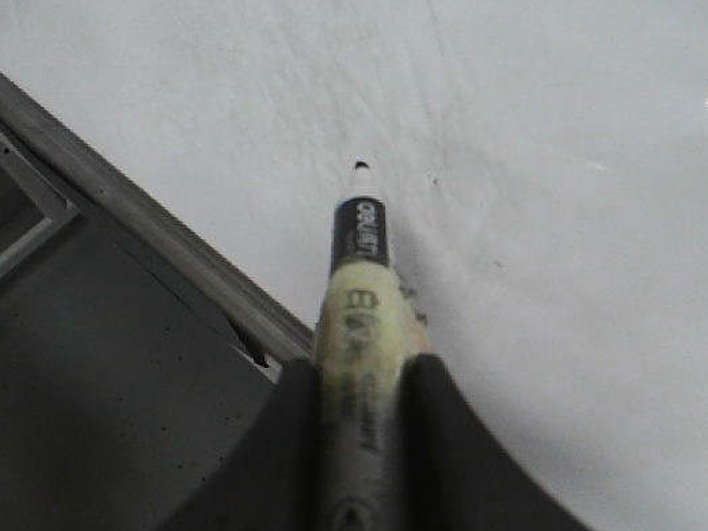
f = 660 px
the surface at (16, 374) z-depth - 1.171 meters
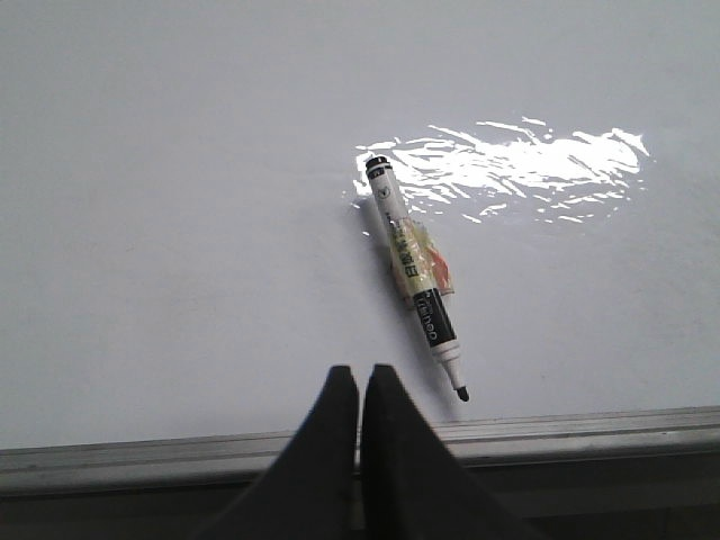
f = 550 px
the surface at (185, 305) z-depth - 0.295 meters
